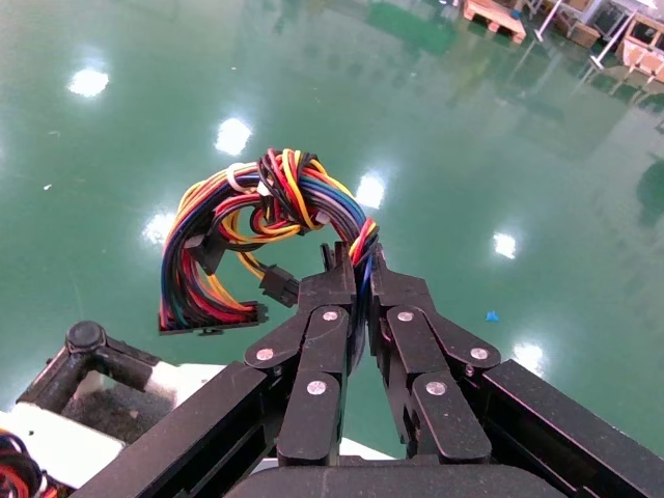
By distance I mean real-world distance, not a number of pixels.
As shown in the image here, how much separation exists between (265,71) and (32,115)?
4.607 ft

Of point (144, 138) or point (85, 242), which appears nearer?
point (85, 242)

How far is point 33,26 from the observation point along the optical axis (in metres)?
2.248

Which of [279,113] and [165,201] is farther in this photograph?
[279,113]

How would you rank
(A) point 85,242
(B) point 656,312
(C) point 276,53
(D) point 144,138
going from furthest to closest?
(C) point 276,53 → (B) point 656,312 → (D) point 144,138 → (A) point 85,242

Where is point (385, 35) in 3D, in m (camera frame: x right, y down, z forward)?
(0.487, -1.947, 4.143)

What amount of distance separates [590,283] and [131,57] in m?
2.745

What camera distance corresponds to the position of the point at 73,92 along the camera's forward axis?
1.996 meters

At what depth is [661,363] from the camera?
7.139 ft

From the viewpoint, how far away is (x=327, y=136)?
8.300 feet

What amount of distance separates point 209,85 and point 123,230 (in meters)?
1.215

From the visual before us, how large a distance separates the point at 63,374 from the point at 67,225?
4.380ft

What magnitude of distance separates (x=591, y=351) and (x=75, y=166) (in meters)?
2.318

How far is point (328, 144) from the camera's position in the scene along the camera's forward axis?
2.471m

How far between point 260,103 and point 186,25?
876mm

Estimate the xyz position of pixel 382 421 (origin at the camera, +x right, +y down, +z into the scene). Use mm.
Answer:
(158, 544, 1416)

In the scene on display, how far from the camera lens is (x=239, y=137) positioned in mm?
2222

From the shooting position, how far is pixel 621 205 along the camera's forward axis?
335.0 cm

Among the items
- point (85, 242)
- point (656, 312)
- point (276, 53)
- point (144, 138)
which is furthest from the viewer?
point (276, 53)

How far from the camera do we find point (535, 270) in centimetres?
234.5

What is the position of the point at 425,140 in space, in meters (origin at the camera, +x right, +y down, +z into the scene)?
(0.607, -0.701, 2.940)

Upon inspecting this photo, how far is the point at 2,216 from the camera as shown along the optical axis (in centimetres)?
143.5
